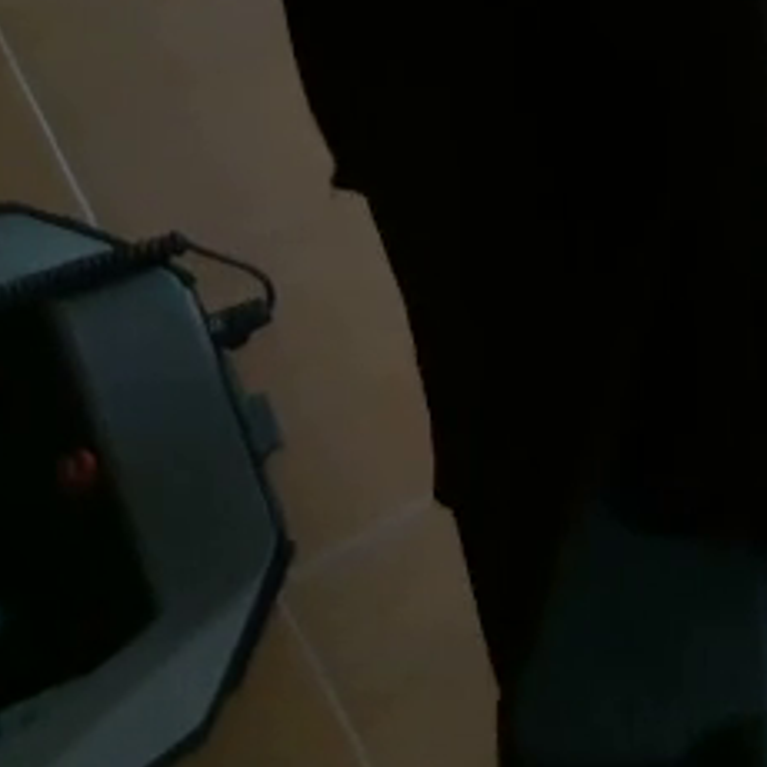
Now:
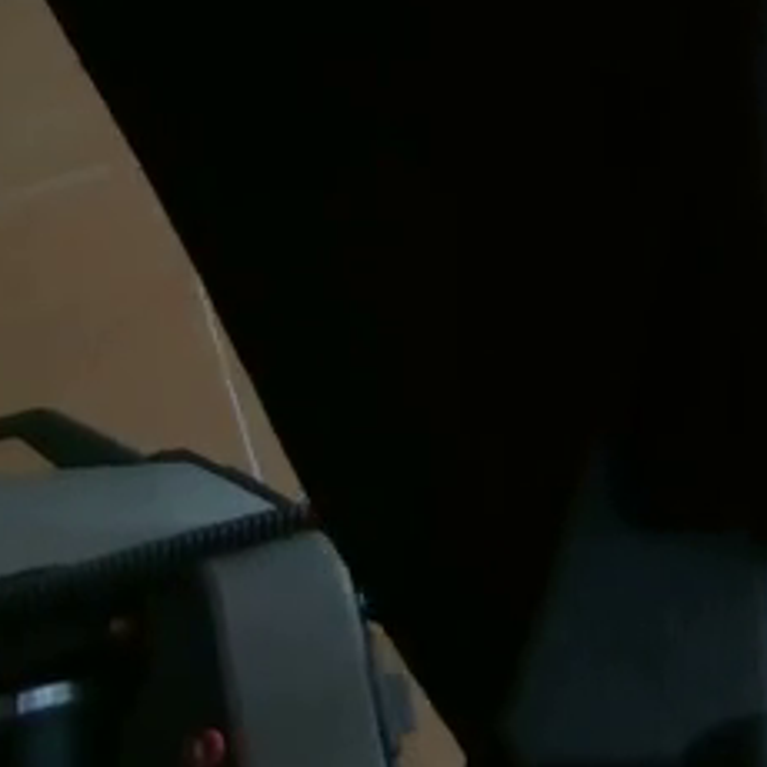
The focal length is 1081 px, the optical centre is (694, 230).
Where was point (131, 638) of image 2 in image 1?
out of view
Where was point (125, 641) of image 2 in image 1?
out of view
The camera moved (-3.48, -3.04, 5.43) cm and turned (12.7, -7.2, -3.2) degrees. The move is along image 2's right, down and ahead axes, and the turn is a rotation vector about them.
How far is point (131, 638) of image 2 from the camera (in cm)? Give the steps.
Match in image 1: out of view, so can't triangulate
Depth by eye ≈ 81.0 cm
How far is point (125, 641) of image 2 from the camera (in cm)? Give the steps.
Match in image 1: out of view, so can't triangulate
Depth by eye ≈ 81.0 cm
